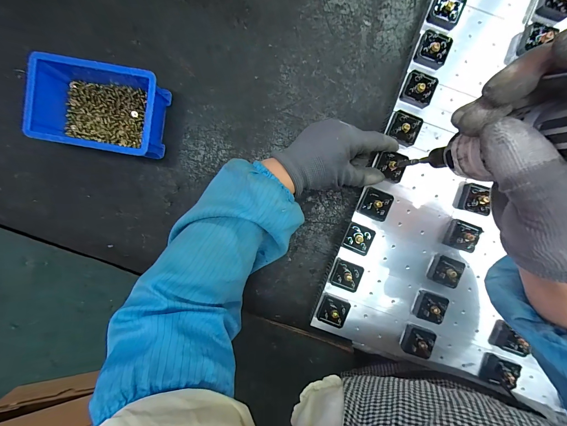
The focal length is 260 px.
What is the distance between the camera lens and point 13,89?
0.380 meters

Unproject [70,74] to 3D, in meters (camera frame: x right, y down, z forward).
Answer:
(-0.287, -0.186, 0.355)

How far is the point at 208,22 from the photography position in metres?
0.362

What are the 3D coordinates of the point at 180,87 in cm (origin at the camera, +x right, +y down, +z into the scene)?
(-14.3, -17.3, 36.5)

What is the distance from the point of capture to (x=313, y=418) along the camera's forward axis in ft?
0.721

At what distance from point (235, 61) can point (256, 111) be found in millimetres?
74

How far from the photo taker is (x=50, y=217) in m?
0.390

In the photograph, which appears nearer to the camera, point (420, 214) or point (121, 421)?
point (121, 421)

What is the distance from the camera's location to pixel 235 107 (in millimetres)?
363

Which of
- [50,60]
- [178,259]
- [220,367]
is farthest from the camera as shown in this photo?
[50,60]

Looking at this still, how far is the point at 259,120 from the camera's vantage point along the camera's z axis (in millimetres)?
360

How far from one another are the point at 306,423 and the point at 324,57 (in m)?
0.406

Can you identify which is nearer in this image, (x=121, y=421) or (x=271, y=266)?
(x=121, y=421)

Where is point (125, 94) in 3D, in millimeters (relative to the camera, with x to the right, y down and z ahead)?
(-213, -160, 354)

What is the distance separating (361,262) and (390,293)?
0.187 feet

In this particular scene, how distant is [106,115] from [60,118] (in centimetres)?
5.7

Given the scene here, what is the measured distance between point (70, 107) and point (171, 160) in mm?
149

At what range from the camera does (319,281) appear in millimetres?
376

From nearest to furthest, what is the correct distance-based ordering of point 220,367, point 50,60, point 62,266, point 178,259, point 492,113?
point 492,113, point 220,367, point 178,259, point 50,60, point 62,266

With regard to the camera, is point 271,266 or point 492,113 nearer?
point 492,113

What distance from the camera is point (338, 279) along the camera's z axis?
1.116 ft

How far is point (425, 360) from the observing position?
0.346m

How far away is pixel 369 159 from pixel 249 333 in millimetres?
296
